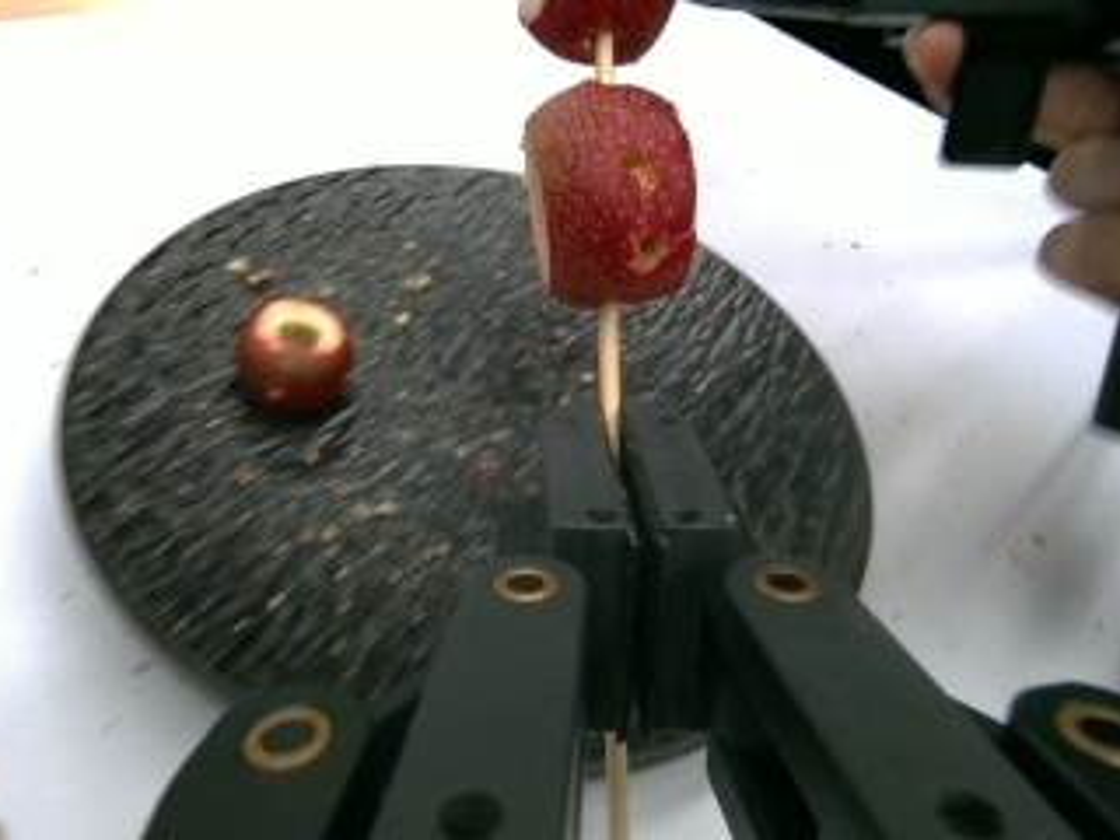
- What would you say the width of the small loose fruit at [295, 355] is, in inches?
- Somewhere near 1 inch.
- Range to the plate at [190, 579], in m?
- 0.15 metres or so.
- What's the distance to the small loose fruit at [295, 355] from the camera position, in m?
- Estimated at 0.19 metres.
